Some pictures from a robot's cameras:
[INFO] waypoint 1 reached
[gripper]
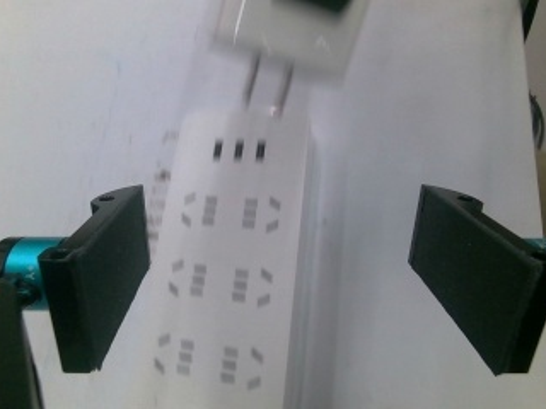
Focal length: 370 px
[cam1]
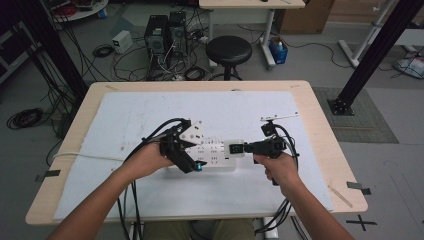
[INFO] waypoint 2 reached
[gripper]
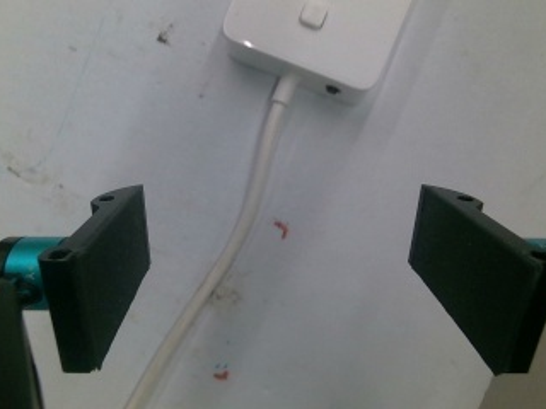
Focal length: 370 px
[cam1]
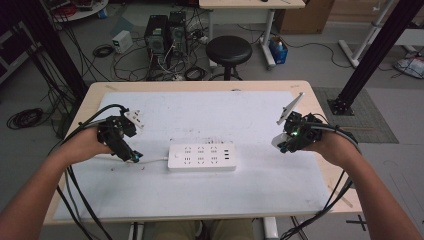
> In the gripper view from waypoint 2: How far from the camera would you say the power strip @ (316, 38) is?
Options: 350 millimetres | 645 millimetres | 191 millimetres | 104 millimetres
191 millimetres
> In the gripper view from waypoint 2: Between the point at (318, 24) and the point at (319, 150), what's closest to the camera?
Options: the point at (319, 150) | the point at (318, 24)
the point at (318, 24)
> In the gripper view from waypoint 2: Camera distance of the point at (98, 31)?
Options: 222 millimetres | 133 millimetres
222 millimetres
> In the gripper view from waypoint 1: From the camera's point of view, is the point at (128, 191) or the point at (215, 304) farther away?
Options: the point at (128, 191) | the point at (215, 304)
the point at (215, 304)
